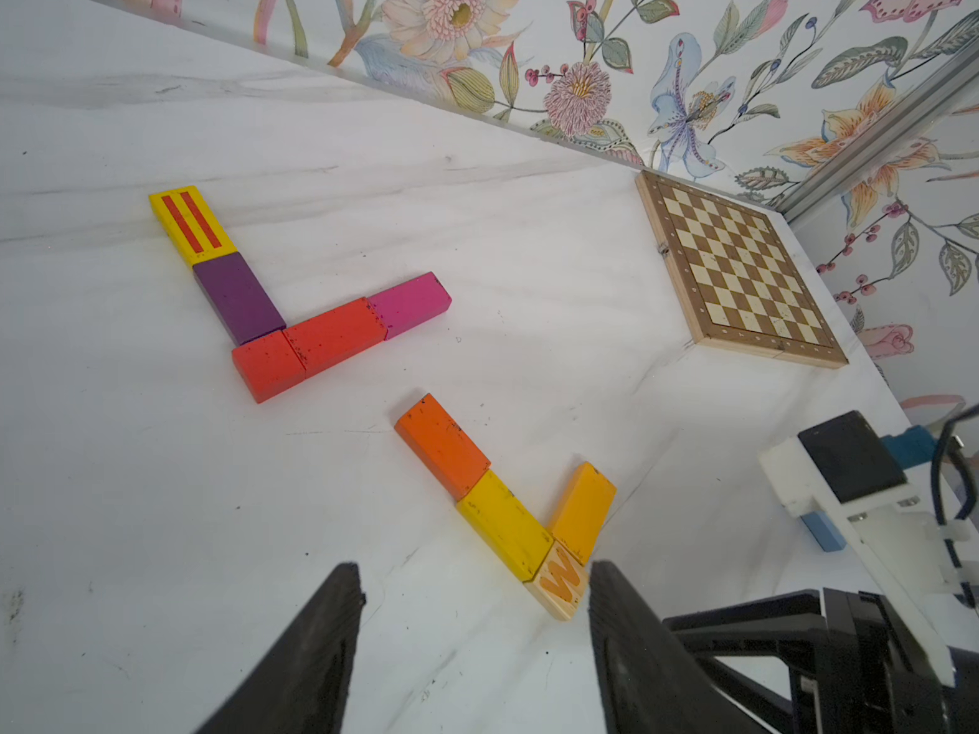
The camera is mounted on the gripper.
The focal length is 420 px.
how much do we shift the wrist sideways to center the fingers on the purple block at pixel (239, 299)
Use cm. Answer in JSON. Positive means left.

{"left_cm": 14.5}

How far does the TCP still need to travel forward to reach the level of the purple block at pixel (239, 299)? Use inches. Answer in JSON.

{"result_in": 7.1}

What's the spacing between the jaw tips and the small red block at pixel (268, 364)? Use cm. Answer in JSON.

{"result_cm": 19.7}

